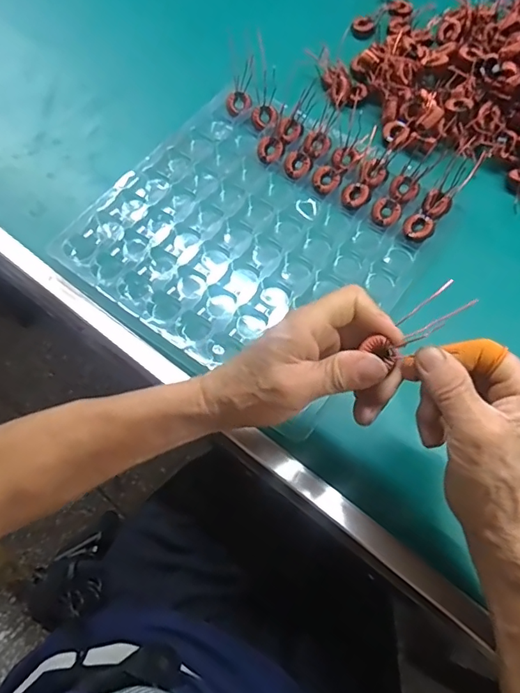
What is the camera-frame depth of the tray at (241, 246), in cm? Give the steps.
Edges: (158, 146), (390, 314)
True size parallel to the image plane ≈ 26.8 cm
Apparent size = √((390 − 158)² + (314 − 146)²) = 286 px
Focal length ≈ 490 px
Distance from the camera = focal length × true size / apparent size = 490 × 26.8 / 286 = 45.9 cm
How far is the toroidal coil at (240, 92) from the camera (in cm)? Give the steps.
Edges: (248, 58), (245, 112)
True size parallel to the image plane ≈ 5.8 cm
Apparent size = √((248 − 245)² + (112 − 58)²) = 54 px
Distance from the camera = focal length × true size / apparent size = 490 × 5.8 / 54 = 52.6 cm
